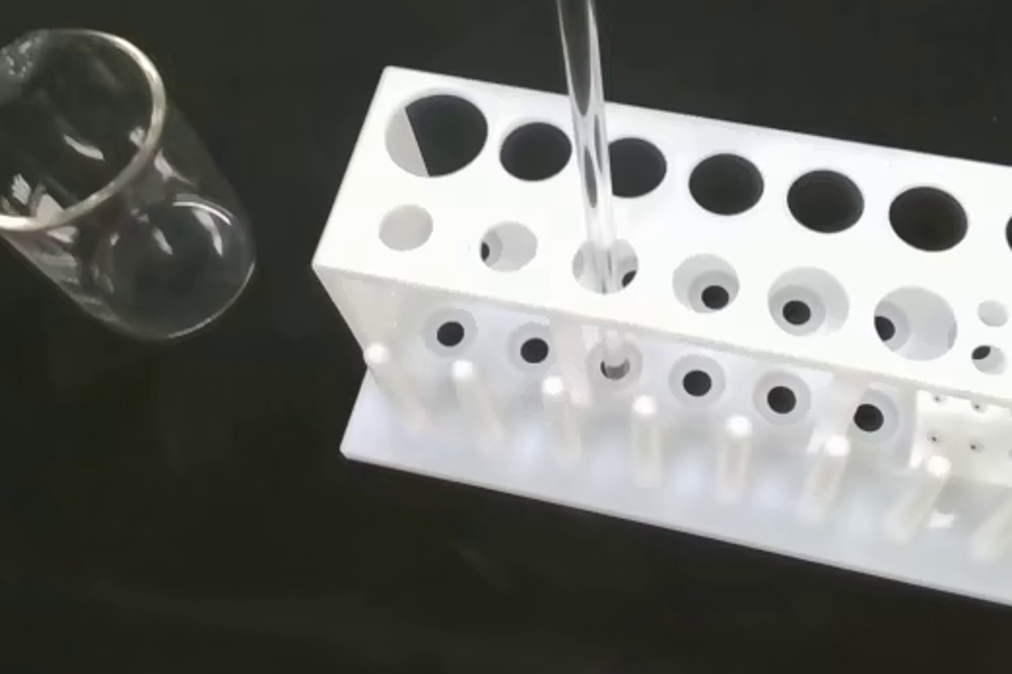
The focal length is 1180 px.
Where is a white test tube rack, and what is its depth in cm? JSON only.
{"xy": [888, 354], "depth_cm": 31.2}
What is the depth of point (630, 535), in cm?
38.1
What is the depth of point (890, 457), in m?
0.38
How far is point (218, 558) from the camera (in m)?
0.38
